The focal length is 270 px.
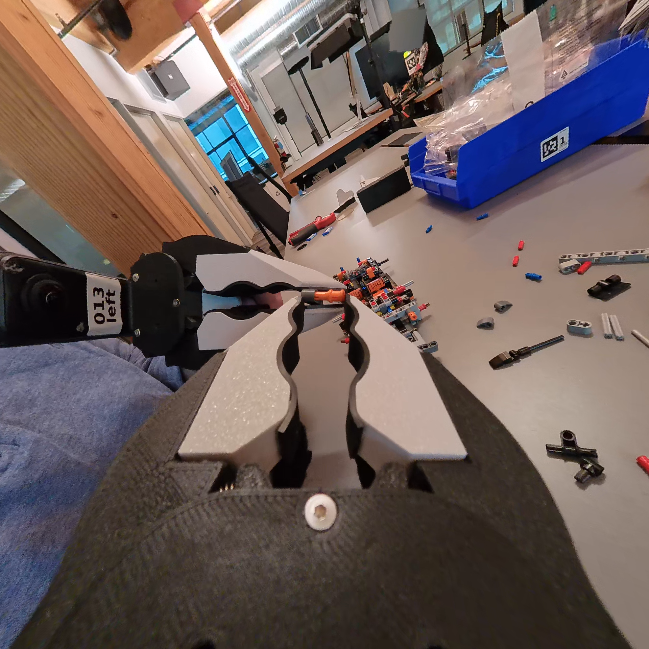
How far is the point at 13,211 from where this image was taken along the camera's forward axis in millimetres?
2489

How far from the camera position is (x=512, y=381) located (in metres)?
0.22

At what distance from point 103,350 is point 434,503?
345mm

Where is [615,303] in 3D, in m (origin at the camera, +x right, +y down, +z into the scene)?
(0.241, -0.017, 0.226)

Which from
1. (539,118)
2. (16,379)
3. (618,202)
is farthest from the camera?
(539,118)

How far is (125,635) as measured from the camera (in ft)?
0.12

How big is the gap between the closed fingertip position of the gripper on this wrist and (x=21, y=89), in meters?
0.69

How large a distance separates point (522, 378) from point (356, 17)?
204.8 cm

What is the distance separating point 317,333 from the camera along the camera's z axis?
417 millimetres

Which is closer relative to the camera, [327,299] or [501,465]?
[501,465]

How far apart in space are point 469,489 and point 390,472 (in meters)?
0.02

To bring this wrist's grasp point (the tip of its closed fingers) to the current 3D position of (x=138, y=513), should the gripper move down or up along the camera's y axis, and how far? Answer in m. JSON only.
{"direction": "down", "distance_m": 0.051}

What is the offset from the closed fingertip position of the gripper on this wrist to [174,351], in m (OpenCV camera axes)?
(-0.106, 0.033, 0.039)

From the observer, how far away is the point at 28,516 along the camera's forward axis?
0.16 meters

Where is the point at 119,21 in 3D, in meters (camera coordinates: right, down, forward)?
(-2.581, -3.820, 3.428)

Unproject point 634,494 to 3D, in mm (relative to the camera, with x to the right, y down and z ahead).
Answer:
(167, 91, 147)

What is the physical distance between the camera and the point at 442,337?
291mm

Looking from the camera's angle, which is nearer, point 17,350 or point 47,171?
point 17,350

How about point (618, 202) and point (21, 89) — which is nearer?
point (618, 202)

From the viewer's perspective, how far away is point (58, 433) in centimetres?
20.1

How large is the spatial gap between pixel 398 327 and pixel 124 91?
5.22 m

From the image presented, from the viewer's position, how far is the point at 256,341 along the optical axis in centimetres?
9.8

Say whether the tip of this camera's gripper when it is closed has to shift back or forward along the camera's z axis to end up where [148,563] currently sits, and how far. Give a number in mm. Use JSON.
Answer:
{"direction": "back", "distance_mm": 109}

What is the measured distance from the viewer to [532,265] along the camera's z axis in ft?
0.99

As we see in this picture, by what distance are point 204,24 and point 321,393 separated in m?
5.55

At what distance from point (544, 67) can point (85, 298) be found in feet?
1.89

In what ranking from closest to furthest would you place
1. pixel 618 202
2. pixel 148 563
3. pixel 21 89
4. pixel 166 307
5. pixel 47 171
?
pixel 148 563 → pixel 166 307 → pixel 618 202 → pixel 21 89 → pixel 47 171
